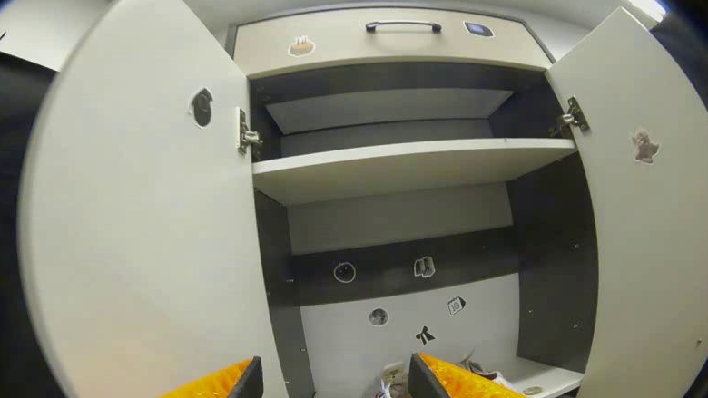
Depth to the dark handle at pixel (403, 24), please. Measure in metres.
0.377 m.
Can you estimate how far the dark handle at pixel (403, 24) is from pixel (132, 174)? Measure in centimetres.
43.6 cm.
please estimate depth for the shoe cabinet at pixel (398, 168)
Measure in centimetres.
40.0 cm.
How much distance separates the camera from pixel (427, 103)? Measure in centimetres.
52.9 cm.
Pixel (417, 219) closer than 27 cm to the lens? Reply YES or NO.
NO.
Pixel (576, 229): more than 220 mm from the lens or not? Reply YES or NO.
YES.
